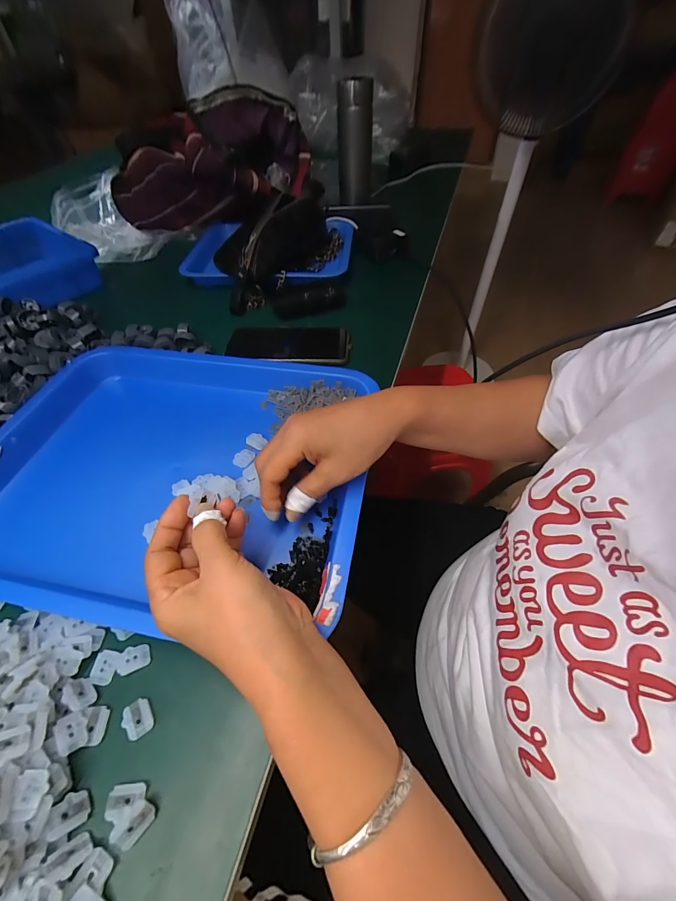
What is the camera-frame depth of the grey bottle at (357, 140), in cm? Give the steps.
Edges: (356, 75), (353, 205)
Real span across the line of sight: about 27.7 cm
Apparent span = sqrt((356 - 353)^2 + (205 - 75)^2) = 130 px
Focal length: about 360 px
Depth = focal length * real span / apparent span = 360 * 27.7 / 130 = 76.7 cm
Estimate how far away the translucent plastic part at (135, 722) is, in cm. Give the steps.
Edges: (138, 698), (138, 740)
Real span across the line of sight: about 2.9 cm
Apparent span = 740 - 698 = 42 px
Depth = focal length * real span / apparent span = 360 * 2.9 / 42 = 24.9 cm
